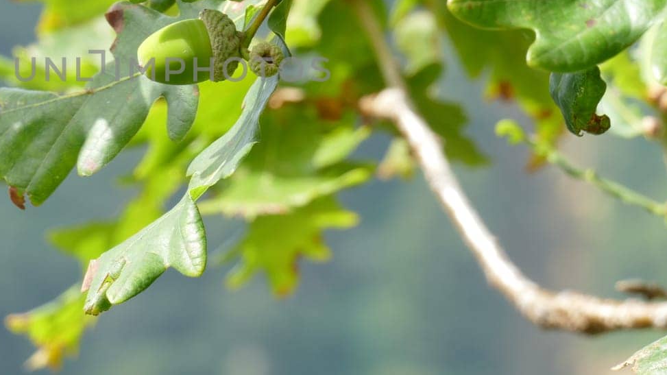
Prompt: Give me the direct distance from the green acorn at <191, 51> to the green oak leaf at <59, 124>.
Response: It's about 0.050 m.

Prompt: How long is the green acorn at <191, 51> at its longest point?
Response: Best guess, 0.025 m.

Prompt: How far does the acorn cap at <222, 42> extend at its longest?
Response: 0.016 m, roughly.

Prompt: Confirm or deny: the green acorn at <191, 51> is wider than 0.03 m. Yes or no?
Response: No.

